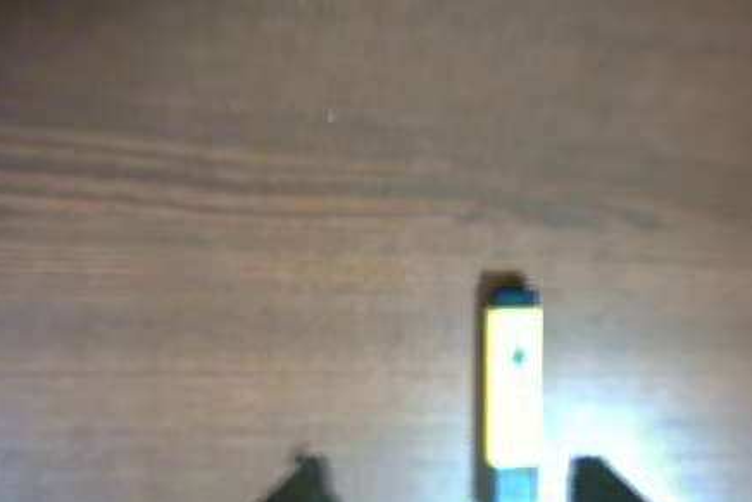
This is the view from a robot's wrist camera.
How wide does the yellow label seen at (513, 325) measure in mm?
Around 27 mm across.
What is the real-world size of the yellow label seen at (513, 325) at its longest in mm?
I'd put the yellow label seen at (513, 325) at 75 mm.
